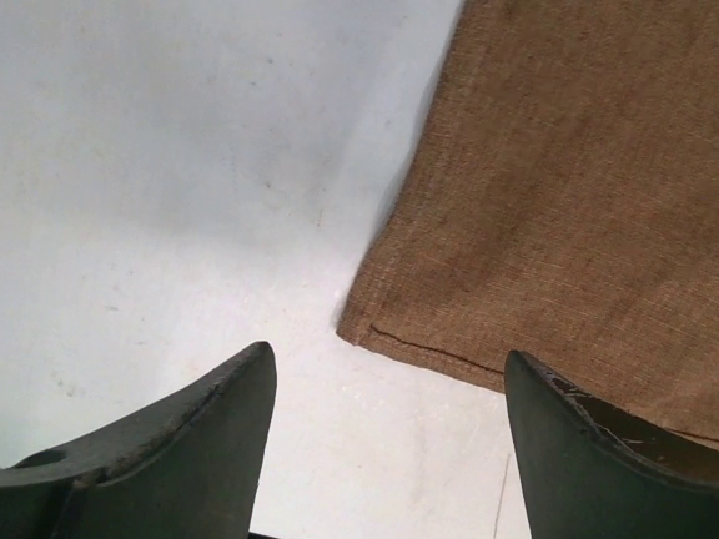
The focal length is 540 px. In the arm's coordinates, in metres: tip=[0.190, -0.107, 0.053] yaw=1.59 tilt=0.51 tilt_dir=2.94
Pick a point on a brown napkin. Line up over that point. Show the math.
Brown napkin: pixel (650, 230)
Going straight down, the gripper lands at: (371, 304)
Gap right in the picture ≈ 0.101 m
Gap up in the picture ≈ 0.023 m
Picture right, in the arm's axes = (cos(yaw), sin(yaw)) = (cos(1.59), sin(1.59)) = (-0.019, 1.000)
Picture up, in the arm's axes = (-sin(yaw), cos(yaw)) = (-1.000, -0.019)
Move = gap right × picture right + gap up × picture up = 0.101 × (-0.019, 1.000) + 0.023 × (-1.000, -0.019) = (-0.025, 0.101) m
Goal = tip + move = (0.190, -0.107) + (-0.025, 0.101) = (0.165, -0.006) m
Distance to move = √((-0.025)² + 0.101²) = 0.104 m
Already lined up (within 0.02 m)? 0.104 ≥ 0.02, so no
